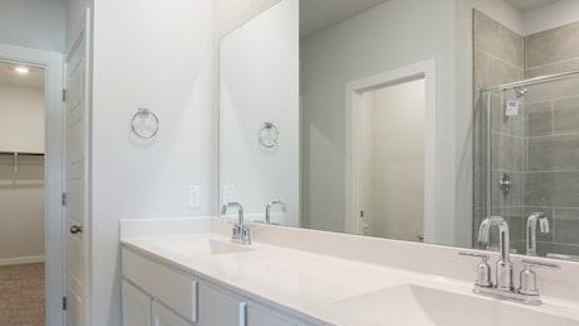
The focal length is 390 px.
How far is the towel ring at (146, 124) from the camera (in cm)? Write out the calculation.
Opposite edges: (144, 107), (144, 140)
Physical size ≈ 17.4 cm
Apparent size = 140 - 107 = 33 px
Depth = focal length × physical size / apparent size = 390 × 17.4 / 33 = 205.6 cm
